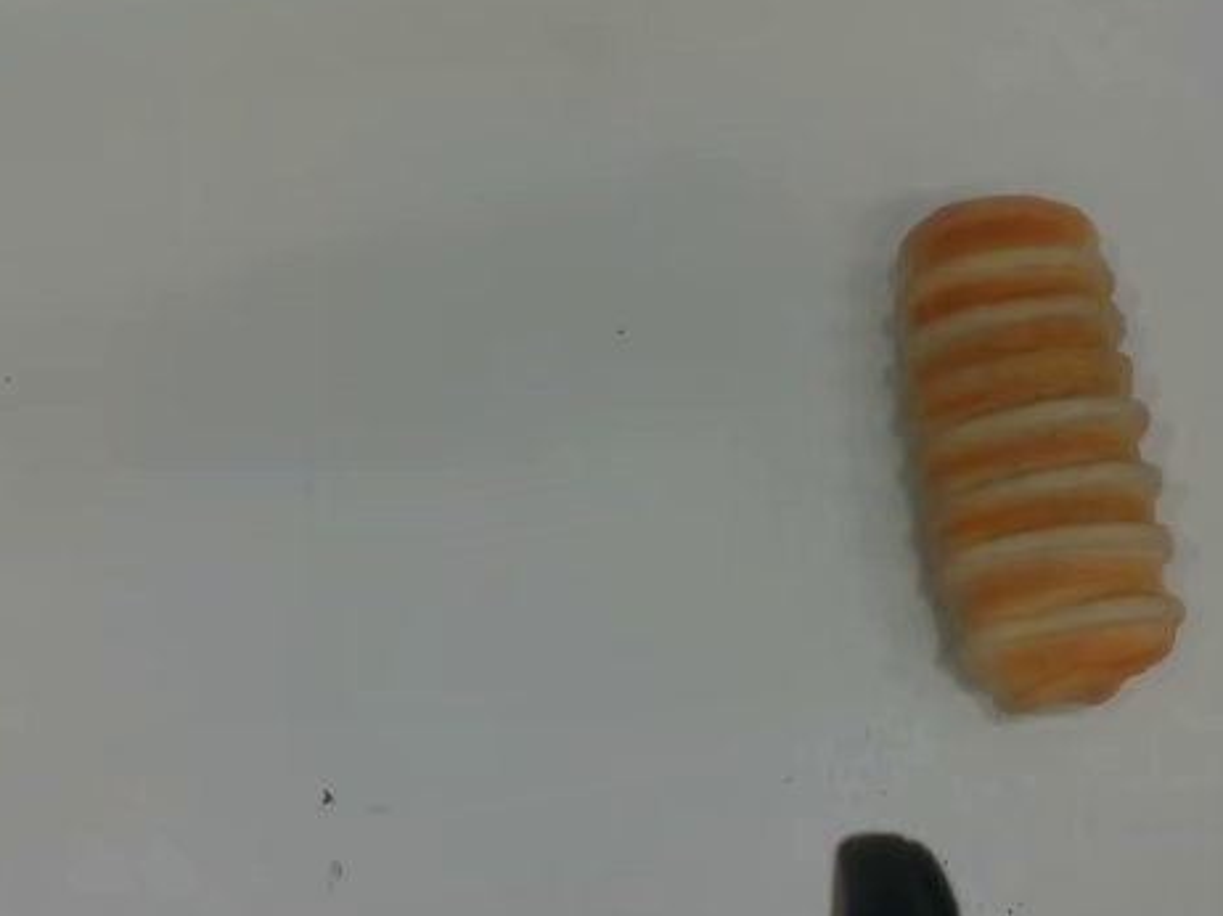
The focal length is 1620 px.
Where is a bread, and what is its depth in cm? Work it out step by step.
Pixel: (1025, 424)
Opposite edges: (986, 200), (1075, 703)
Size in the image = √((1075 - 986)² + (703 - 200)²) = 511 px
Real size ≈ 14.3 cm
Distance = focal length × real size / size in the image = 1620 × 14.3 / 511 = 45.3 cm
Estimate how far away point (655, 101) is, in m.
0.510
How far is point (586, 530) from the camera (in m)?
0.476
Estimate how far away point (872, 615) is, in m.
0.465
